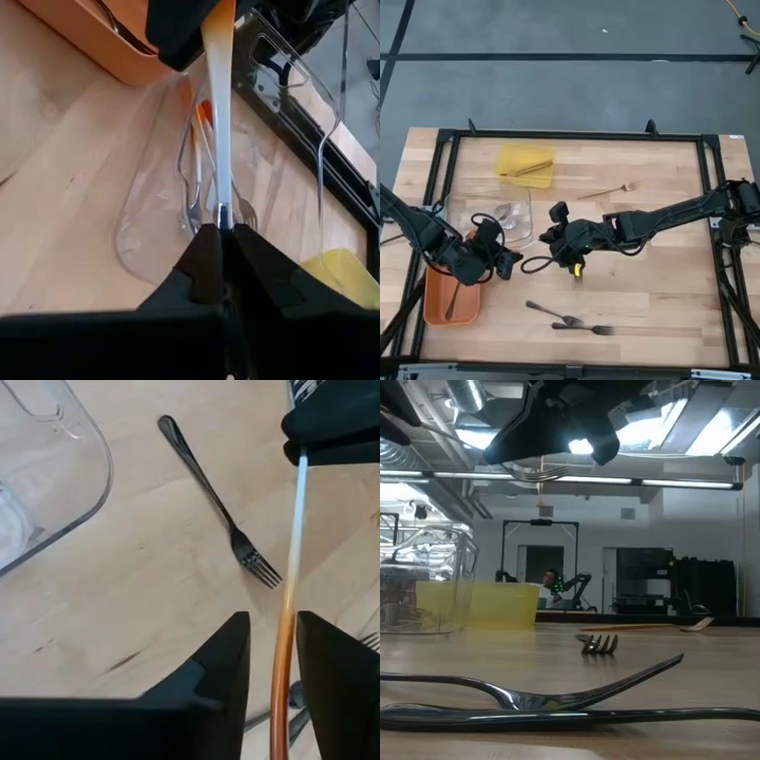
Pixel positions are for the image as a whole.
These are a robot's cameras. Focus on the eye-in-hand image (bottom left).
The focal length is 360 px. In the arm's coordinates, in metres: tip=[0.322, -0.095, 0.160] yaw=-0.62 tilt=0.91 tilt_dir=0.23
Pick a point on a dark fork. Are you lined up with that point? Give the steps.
Dark fork: at (215, 501)
Spot straight below the gripper: (86, 649)
Gap right in the image ≈ 0.095 m
Gap up in the image ≈ 0.132 m
Image right, in the arm's axes = (cos(yaw), sin(yaw)) = (cos(-0.62), sin(-0.62)) = (0.814, -0.581)
Image up, in the arm's axes = (-sin(yaw), cos(yaw)) = (0.581, 0.814)
Move = gap right × image right + gap up × image up = 0.095 × (0.814, -0.581) + 0.132 × (0.581, 0.814) = (0.154, 0.052) m
New position = tip + move = (0.322, -0.095) + (0.154, 0.052) = (0.476, -0.043) m
Length of the move = √(0.154² + 0.052²) = 0.163 m
Lined up (within 0.02 m)? 0.163 ≥ 0.02, so no
